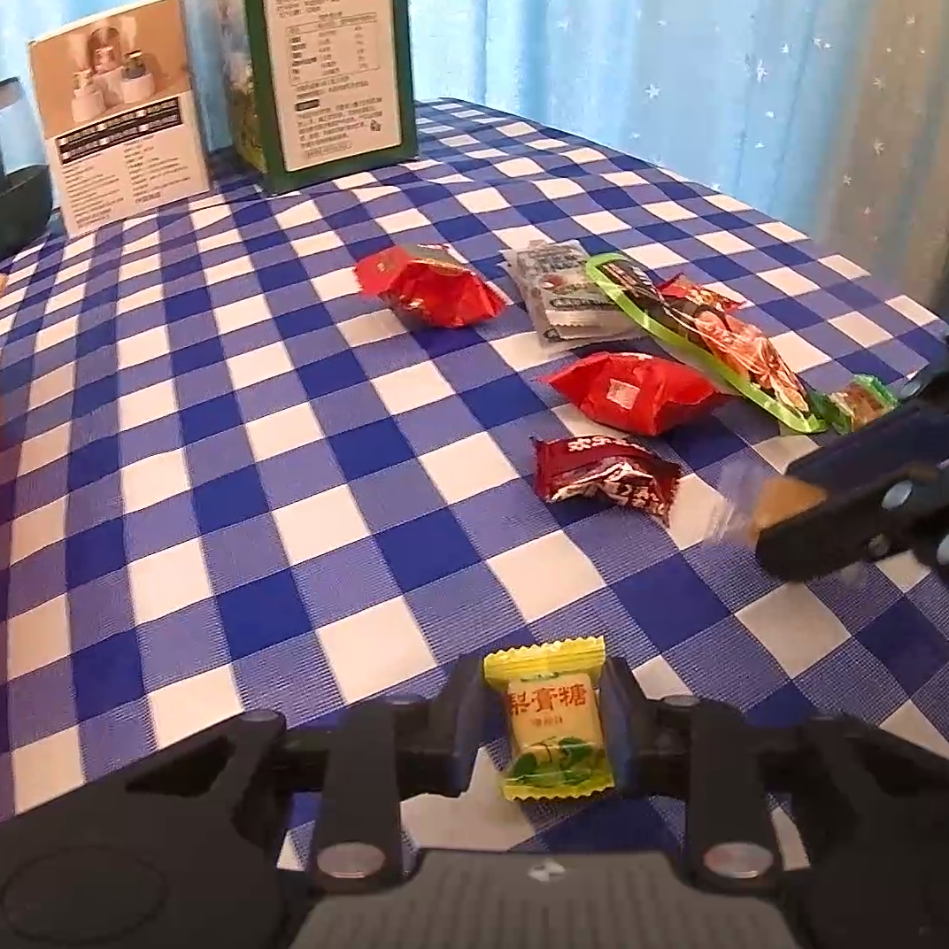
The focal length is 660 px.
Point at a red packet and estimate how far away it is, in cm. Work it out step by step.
Location: (629, 391)
Endpoints: (555, 373), (710, 410)
Span in pixels = √((710 − 555)² + (410 − 373)²) = 159 px
Actual span ≈ 5.8 cm
Depth = focal length × actual span ÷ span in pixels = 660 × 5.8 ÷ 159 = 24.1 cm
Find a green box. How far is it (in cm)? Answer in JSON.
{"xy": [320, 96], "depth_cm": 39.5}
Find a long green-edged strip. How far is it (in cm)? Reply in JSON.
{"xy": [683, 348], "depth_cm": 25.4}
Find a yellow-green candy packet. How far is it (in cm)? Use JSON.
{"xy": [545, 683], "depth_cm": 15.0}
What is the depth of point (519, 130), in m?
0.531
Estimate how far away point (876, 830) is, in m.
0.060
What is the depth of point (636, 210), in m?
0.406
